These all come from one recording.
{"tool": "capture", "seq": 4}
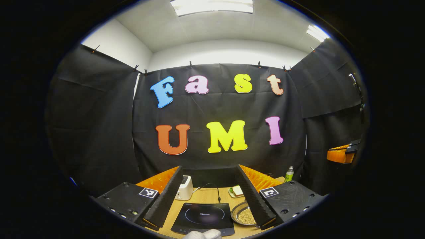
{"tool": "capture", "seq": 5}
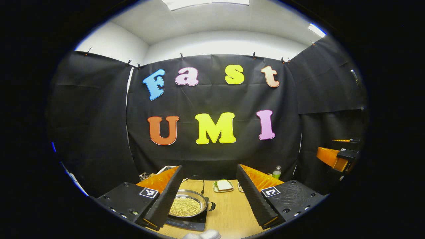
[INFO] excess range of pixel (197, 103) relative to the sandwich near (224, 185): 0.259 m
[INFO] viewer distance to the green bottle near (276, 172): 0.498 m
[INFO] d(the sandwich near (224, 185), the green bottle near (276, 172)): 0.358 m
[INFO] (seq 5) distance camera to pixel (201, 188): 0.613 m
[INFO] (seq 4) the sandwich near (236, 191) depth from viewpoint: 0.552 m
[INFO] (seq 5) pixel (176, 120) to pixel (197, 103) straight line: 0.244 m
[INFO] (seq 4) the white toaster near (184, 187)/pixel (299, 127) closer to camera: The white toaster near (184, 187)
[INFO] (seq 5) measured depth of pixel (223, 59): 0.856 m
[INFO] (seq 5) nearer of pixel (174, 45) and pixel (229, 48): Pixel (229, 48)
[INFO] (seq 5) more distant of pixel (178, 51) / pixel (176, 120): Pixel (178, 51)
